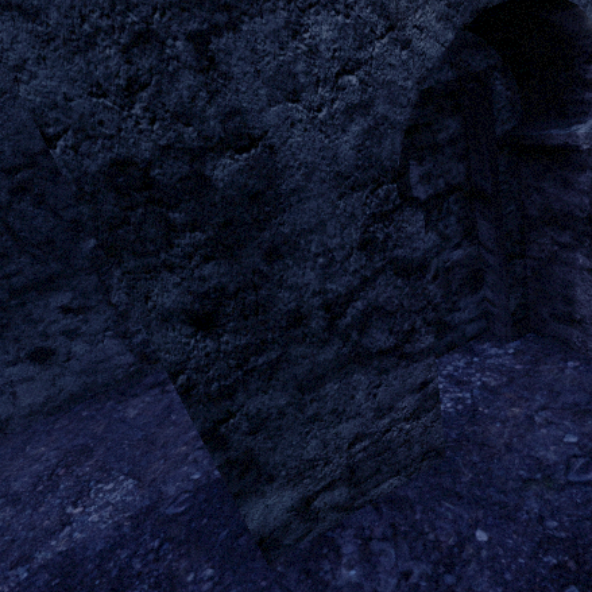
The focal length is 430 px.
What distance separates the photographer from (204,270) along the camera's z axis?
1495mm

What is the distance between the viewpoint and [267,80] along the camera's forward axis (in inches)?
55.2

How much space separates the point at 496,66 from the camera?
2.31 metres

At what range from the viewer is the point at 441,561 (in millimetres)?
1770

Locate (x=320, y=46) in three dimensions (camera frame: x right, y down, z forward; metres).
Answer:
(0.08, -0.79, 1.43)

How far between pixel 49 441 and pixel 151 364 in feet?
3.31

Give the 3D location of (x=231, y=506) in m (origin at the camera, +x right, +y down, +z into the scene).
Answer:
(-0.36, 1.19, 2.38)

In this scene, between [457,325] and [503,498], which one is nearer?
[503,498]

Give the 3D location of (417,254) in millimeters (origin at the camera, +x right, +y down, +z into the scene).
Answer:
(511, -171, 1802)

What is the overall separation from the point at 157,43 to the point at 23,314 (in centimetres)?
309

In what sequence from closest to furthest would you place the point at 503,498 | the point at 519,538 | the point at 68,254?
the point at 519,538, the point at 503,498, the point at 68,254

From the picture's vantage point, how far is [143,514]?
2.52m

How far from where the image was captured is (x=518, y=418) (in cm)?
235

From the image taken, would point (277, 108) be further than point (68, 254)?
No

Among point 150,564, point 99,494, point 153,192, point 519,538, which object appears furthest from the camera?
point 99,494

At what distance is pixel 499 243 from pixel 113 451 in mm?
3053

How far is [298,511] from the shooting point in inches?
77.6

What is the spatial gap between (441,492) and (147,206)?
1.86 metres

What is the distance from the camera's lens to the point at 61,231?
3.54 meters

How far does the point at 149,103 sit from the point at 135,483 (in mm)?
2392

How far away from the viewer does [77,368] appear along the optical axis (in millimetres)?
3867

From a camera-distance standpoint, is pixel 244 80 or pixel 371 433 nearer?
pixel 244 80

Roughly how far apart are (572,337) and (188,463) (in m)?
2.63
